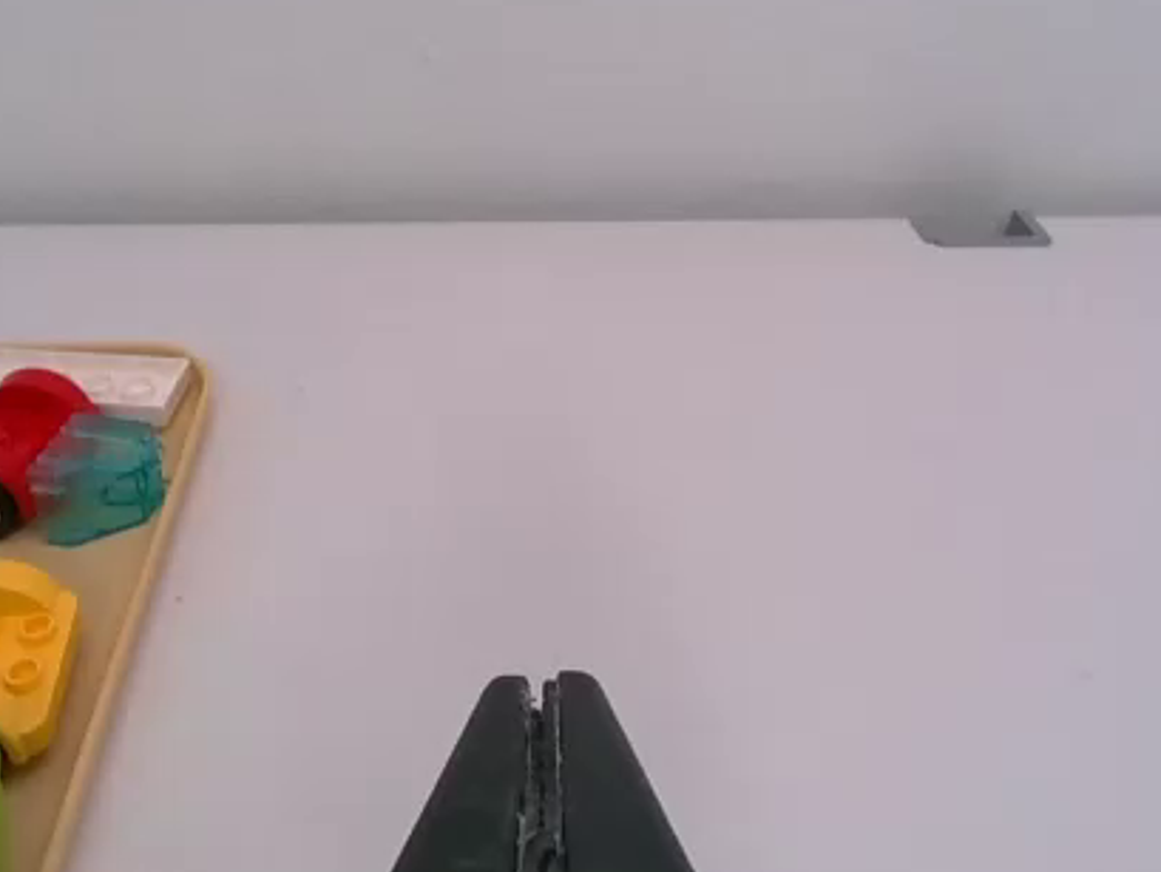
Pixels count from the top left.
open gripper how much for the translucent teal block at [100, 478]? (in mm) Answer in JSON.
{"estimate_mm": 39}

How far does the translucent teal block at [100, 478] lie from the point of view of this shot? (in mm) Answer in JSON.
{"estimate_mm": 361}

